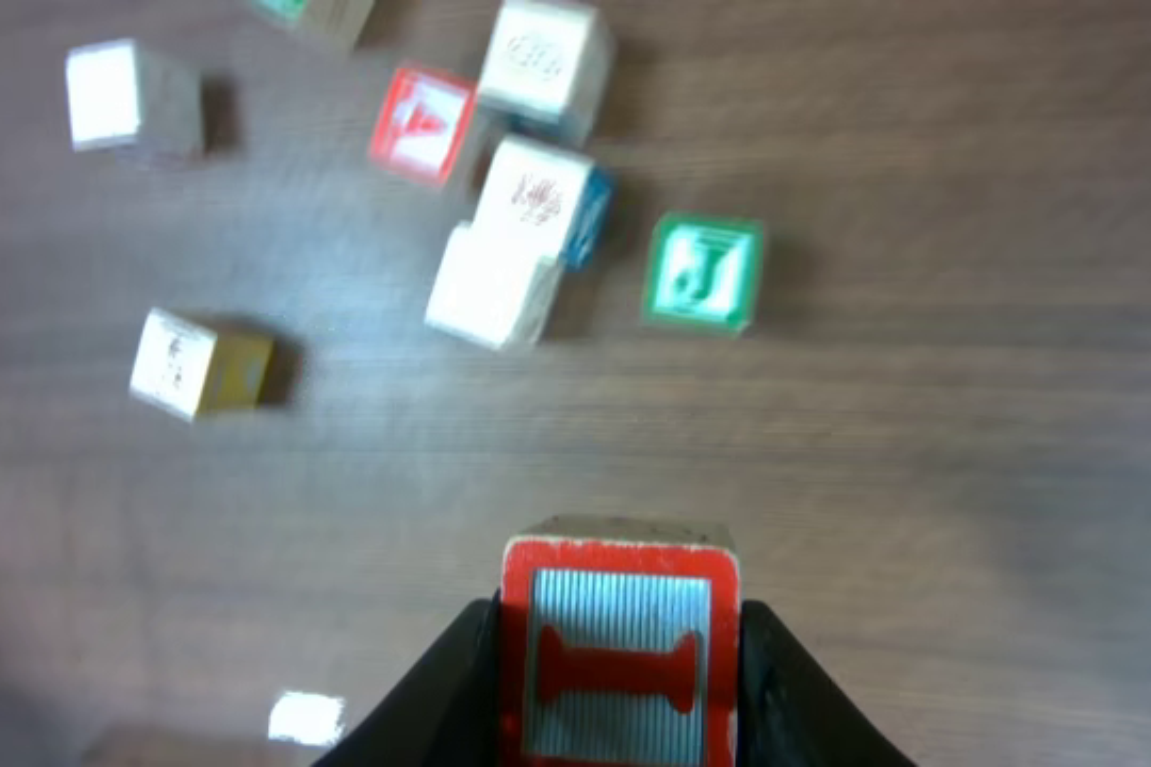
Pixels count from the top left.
(1) With the origin at the green-sided wooden cube seen at column 704, row 248 and x increasing to the right in the image, is the pale wooden cube seen at column 137, row 113's x coordinate negative or positive?
Solution: Negative
(2) Suppose the yellow-sided cube seen at column 203, row 361 gets nudged to the left in the picture; would it end up more centred?
Solution: No
(3) If a box is put right beside the green-sided wooden cube seen at column 704, row 248 on its left-hand side in the picture, is it horizontally closer to the pale wooden cube seen at column 137, row 113 than the green-sided wooden cube seen at column 704, row 248 is?
Solution: Yes
(4) Swinging the camera right or left would put the yellow-sided cube seen at column 203, row 361 farther from the centre of view. Which is it?
Solution: Right
